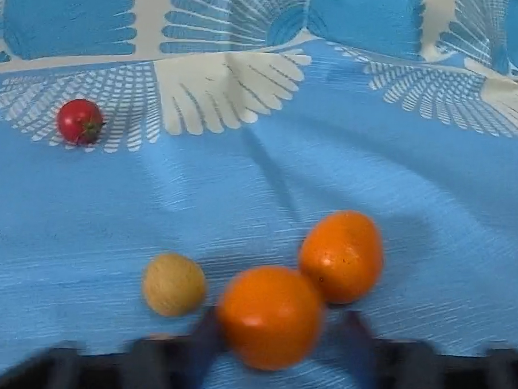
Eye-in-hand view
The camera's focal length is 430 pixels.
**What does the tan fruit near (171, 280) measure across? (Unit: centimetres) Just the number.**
2.5

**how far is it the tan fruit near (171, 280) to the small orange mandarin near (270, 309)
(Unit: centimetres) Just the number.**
4.9

